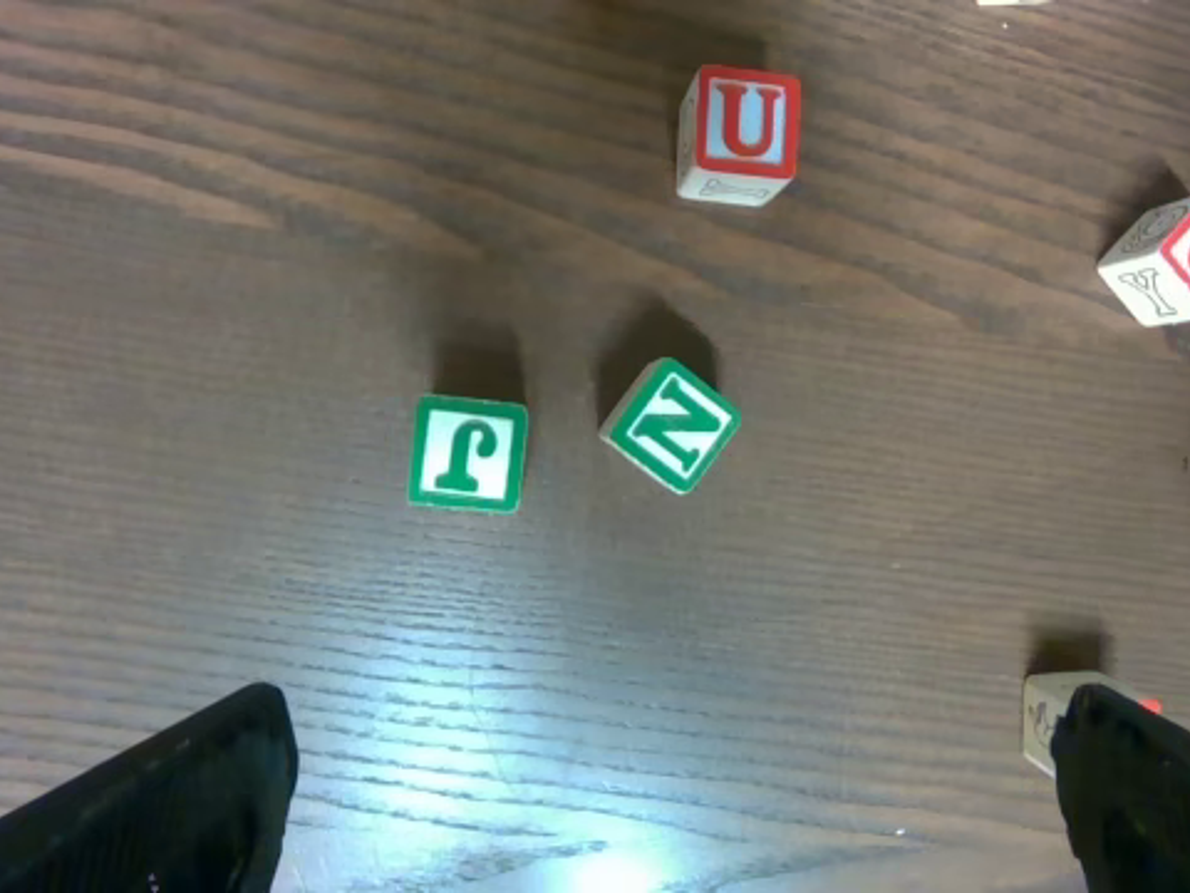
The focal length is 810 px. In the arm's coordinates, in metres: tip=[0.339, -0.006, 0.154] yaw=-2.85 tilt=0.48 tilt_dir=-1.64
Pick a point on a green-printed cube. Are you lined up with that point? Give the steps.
Green-printed cube: pixel (670, 425)
Going straight down, the gripper lands at: (570, 548)
Error right in the image ≈ 0.026 m
Error up in the image ≈ 0.039 m
Image right, in the arm's axes = (cos(yaw), sin(yaw)) = (cos(-2.85), sin(-2.85)) = (-0.958, -0.287)
Image up, in the arm's axes = (-sin(yaw), cos(yaw)) = (0.287, -0.958)
Move = error right · image right + error up · image up = 0.026 · (-0.958, -0.287) + 0.039 · (0.287, -0.958) = (-0.014, -0.045) m
Target = tip + move = (0.339, -0.006) + (-0.014, -0.045) = (0.325, -0.051) m
Length of the move = √((-0.014)² + (-0.045)²) = 0.047 m
Lined up (within 0.02 m)? 0.047 ≥ 0.02, so no
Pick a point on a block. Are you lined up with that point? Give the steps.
Block: pixel (1183, 261)
Going straight down, the gripper lands at: (570, 548)
Error right in the image ≈ 0.192 m
Error up in the image ≈ 0.093 m
Image right, in the arm's axes = (cos(yaw), sin(yaw)) = (cos(-2.85), sin(-2.85)) = (-0.958, -0.287)
Image up, in the arm's axes = (-sin(yaw), cos(yaw)) = (0.287, -0.958)
Move = error right · image right + error up · image up = 0.192 · (-0.958, -0.287) + 0.093 · (0.287, -0.958) = (-0.157, -0.144) m
Target = tip + move = (0.339, -0.006) + (-0.157, -0.144) = (0.182, -0.150) m
Length of the move = √((-0.157)² + (-0.144)²) = 0.213 m
Lined up (within 0.02 m)? 0.213 ≥ 0.02, so no
